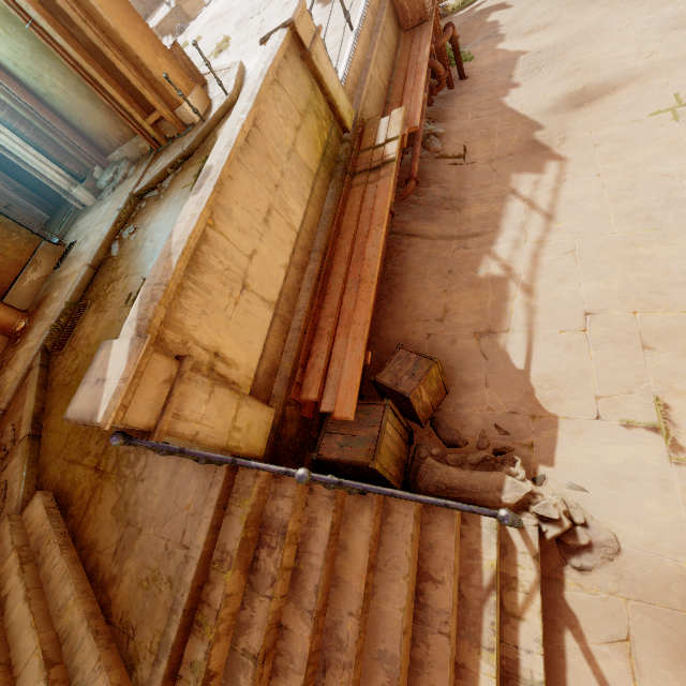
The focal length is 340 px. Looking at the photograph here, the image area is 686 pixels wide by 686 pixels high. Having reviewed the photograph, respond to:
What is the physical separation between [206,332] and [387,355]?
2.63 m

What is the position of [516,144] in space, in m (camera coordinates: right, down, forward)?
(3.37, -3.87, 6.67)

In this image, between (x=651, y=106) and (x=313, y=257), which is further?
(x=651, y=106)

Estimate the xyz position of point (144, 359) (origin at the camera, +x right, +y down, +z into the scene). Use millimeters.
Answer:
(-1348, 113, 2326)

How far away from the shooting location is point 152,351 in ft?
7.84

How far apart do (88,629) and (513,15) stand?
52.6 feet

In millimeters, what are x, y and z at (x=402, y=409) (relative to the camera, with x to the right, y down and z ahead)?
(707, 797, 4078)

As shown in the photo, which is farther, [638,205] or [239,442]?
[638,205]

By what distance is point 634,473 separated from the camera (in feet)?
10.1

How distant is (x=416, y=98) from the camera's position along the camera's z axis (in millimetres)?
5977

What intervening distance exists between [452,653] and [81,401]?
3259mm

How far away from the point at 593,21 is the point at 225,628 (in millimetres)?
13462

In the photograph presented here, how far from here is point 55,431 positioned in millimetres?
4820

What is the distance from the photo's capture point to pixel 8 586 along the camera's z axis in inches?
130

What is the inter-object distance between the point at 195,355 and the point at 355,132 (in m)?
4.37

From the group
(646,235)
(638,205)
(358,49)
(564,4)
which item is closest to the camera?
(646,235)

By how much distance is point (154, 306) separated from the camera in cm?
249

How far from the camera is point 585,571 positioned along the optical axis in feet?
9.19

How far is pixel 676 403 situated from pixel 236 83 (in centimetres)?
953

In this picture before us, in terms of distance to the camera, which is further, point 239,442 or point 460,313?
point 460,313

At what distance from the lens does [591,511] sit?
3014 millimetres

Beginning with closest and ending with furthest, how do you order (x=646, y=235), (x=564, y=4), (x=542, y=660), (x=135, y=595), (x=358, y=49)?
(x=542, y=660), (x=135, y=595), (x=646, y=235), (x=358, y=49), (x=564, y=4)

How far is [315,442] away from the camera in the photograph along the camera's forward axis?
12.5 feet
